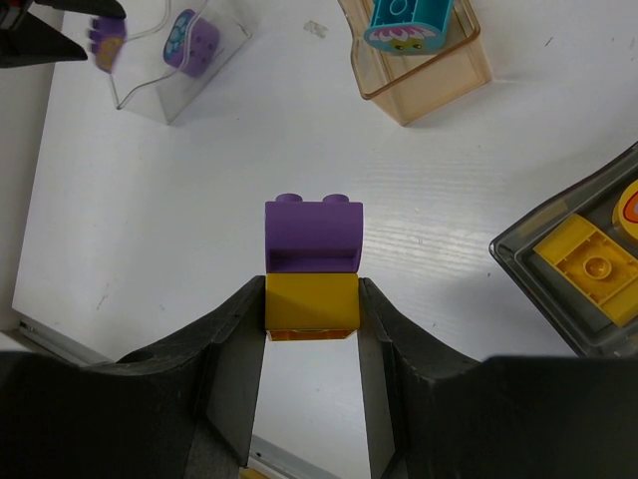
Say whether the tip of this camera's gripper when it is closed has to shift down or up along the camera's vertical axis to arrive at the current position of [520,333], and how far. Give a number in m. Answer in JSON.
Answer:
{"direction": "down", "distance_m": 0.044}

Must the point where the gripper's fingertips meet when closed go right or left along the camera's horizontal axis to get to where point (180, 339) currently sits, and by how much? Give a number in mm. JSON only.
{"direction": "left", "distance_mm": 27}

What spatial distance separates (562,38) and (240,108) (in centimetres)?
29.1

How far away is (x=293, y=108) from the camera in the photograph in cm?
37.3

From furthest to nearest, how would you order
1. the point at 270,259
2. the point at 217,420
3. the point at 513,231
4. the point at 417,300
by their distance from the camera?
the point at 417,300 → the point at 513,231 → the point at 270,259 → the point at 217,420

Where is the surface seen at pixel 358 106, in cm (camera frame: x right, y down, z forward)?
(2.6, -11.2, 33.6)

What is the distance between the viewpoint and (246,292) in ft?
0.404

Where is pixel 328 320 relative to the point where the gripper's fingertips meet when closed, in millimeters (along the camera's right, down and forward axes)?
(6, 8, -21)

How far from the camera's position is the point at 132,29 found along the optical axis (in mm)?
543

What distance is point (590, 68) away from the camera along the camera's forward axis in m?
0.248

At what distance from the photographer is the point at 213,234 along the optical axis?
0.411 meters

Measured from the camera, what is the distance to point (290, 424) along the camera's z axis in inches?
13.24

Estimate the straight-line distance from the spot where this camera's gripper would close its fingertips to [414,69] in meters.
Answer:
0.163

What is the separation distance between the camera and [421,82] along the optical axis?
0.254m

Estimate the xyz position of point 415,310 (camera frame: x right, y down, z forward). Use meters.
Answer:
(0.065, 0.055, 0.290)

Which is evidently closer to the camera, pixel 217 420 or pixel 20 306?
pixel 217 420

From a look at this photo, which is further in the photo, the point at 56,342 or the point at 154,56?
the point at 56,342

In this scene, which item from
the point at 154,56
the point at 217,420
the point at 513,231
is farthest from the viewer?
the point at 154,56

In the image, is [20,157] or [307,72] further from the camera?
[20,157]

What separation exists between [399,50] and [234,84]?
7.60 inches

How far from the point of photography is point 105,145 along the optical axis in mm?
545

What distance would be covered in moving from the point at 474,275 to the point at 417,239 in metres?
0.049

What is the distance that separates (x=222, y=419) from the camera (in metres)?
0.083

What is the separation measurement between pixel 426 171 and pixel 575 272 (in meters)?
0.123

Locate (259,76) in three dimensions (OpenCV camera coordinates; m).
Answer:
(-0.070, -0.165, 0.401)

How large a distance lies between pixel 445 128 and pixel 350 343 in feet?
0.599

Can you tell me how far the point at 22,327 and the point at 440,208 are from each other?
2.307 feet
